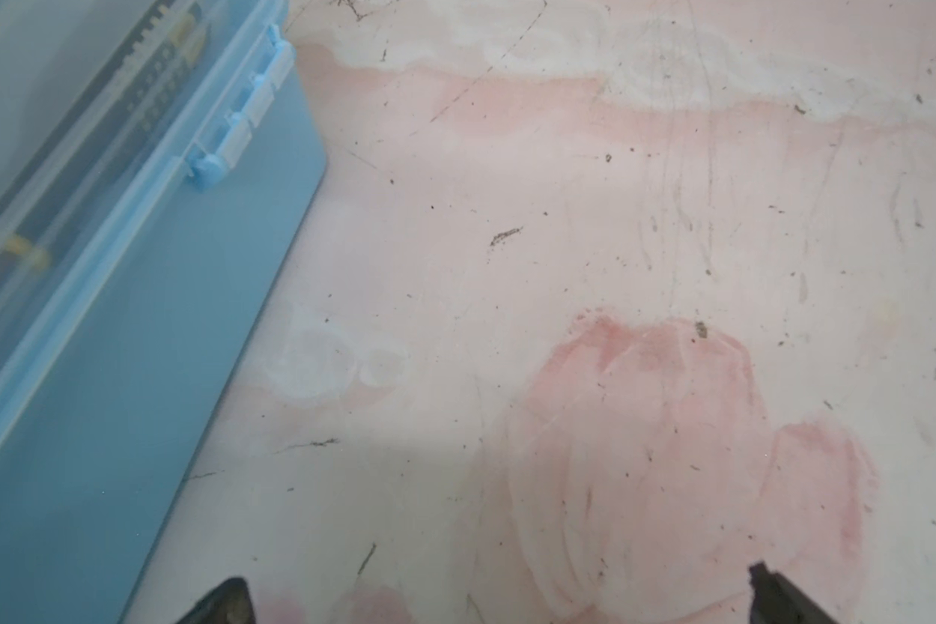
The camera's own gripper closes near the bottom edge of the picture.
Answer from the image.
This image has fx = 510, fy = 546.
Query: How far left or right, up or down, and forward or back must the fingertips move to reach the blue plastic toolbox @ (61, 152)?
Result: 106 millimetres to the left, 67 millimetres up, 63 millimetres forward
